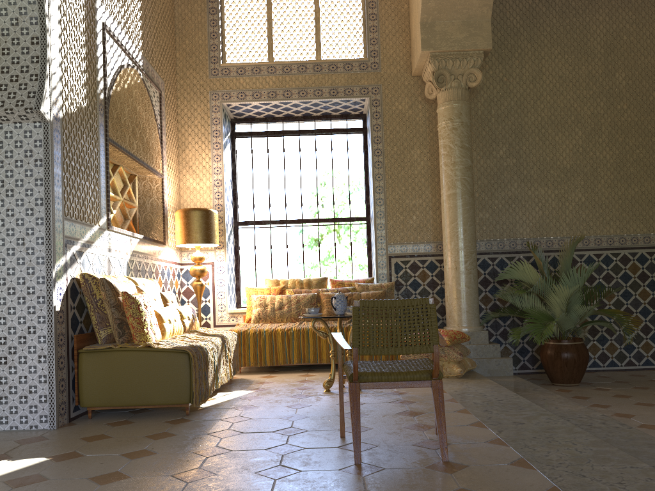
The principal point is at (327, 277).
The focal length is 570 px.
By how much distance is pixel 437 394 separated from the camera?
14.2 ft

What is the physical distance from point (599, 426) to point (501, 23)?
811 centimetres

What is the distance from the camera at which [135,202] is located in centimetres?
901

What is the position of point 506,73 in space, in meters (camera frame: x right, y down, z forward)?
(3.40, -3.88, 10.76)

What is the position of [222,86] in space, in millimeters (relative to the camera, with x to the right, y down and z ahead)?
(-2005, -3632, 10792)

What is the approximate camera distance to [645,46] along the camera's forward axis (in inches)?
424

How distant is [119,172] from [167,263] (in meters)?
1.87

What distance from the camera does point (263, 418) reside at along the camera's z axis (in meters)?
5.85

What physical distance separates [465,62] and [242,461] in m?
8.02

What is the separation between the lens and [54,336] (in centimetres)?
566

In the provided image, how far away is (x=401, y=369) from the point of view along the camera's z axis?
4465mm

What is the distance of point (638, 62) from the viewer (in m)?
10.7

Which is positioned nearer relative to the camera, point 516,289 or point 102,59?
point 102,59

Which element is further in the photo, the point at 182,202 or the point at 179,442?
the point at 182,202

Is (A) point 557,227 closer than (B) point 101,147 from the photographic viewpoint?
No

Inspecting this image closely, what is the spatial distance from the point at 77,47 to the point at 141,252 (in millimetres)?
2984

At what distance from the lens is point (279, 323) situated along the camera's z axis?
9.78 metres

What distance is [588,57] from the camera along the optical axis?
35.3ft

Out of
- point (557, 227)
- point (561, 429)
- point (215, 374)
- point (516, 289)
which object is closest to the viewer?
point (561, 429)

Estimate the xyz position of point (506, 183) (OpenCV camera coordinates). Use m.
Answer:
(3.39, -1.78, 10.70)

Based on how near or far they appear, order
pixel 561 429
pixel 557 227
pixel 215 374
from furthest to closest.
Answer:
pixel 557 227
pixel 215 374
pixel 561 429

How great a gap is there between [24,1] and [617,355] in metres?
10.7

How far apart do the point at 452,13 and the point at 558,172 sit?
3535 mm
